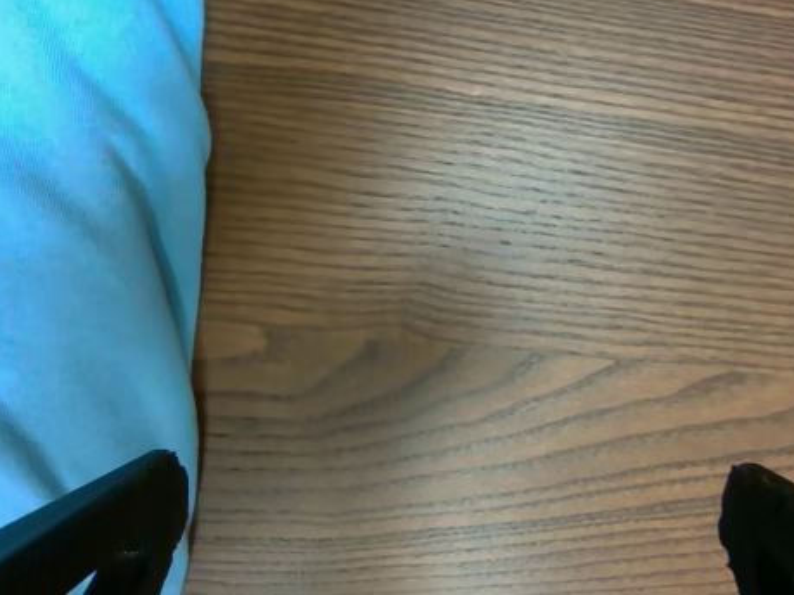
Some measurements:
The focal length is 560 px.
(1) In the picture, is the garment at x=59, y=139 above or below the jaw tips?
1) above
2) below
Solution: 1
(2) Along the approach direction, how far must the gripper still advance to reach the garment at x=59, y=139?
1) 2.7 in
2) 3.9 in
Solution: 2
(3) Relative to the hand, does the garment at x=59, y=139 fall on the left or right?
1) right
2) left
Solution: 2
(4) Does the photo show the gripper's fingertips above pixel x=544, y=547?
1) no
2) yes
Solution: 2
